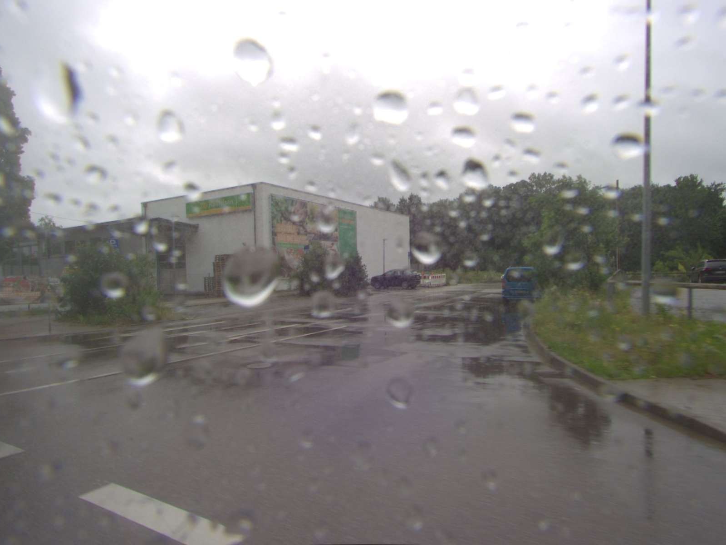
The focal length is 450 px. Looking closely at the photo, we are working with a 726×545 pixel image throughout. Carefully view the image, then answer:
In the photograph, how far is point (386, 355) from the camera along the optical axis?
8503mm

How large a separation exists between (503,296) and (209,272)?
24.6 meters

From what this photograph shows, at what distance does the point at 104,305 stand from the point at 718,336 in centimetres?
1891

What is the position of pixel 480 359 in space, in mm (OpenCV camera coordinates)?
(2130, 1525, 8075)

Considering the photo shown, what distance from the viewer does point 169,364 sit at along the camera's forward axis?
7914mm

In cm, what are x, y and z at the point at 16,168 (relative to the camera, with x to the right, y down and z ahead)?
(-1584, -457, 2045)

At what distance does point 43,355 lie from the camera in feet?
29.7

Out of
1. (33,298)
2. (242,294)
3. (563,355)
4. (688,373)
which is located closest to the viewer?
(688,373)

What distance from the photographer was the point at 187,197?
3775 cm

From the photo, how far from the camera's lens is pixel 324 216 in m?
39.7

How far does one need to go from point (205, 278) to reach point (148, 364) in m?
24.9

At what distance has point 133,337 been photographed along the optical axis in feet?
54.0

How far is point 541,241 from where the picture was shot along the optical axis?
57.7ft

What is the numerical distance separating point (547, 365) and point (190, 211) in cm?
3499

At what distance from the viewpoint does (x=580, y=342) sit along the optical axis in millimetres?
8187

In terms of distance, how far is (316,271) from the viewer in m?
31.2

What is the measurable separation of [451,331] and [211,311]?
11143 mm

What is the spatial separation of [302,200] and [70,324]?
2370 cm

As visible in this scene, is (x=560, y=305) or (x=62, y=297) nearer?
(x=560, y=305)

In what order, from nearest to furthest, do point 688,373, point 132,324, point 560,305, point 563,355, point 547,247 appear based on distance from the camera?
1. point 688,373
2. point 563,355
3. point 560,305
4. point 132,324
5. point 547,247

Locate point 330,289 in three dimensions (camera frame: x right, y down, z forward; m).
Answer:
(-2.17, 1.08, 29.07)

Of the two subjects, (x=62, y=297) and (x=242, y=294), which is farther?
(x=242, y=294)
